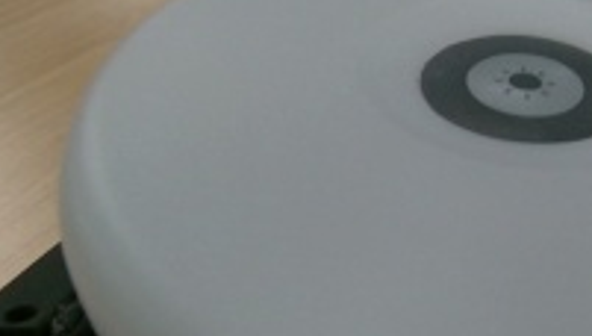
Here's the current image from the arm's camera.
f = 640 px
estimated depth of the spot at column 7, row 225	9.2 in.
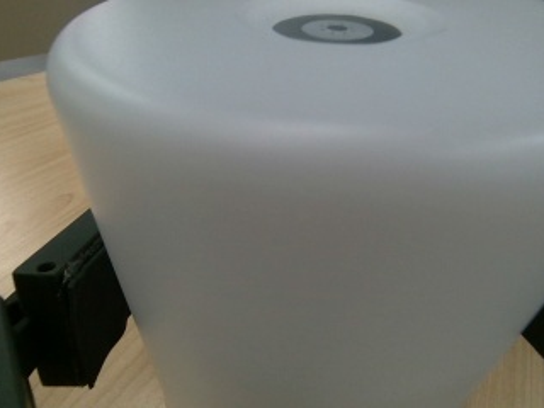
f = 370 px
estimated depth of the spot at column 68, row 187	10.7 in.
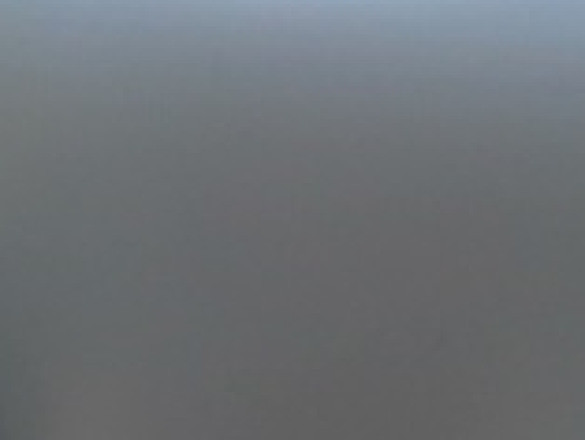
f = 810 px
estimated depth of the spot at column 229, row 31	1.7 in.
